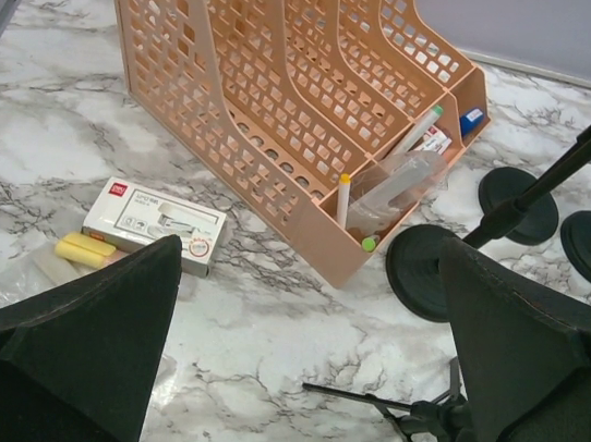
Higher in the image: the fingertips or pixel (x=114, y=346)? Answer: The fingertips.
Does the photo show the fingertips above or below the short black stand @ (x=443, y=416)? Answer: Above.
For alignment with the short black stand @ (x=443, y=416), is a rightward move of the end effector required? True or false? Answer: True.
